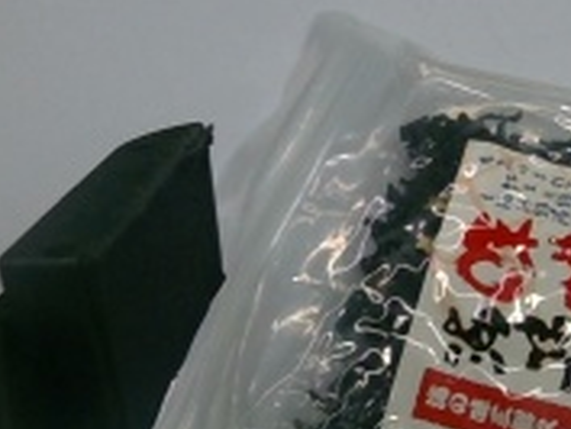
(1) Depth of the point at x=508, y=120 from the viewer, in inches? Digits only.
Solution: 9.2
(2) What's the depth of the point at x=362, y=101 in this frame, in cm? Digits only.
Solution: 24.9
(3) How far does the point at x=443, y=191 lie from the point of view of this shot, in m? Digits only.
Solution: 0.212
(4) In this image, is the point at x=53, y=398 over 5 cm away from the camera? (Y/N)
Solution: Y
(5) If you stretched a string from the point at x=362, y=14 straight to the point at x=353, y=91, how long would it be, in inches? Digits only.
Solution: 2.1
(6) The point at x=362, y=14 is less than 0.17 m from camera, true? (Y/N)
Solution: N
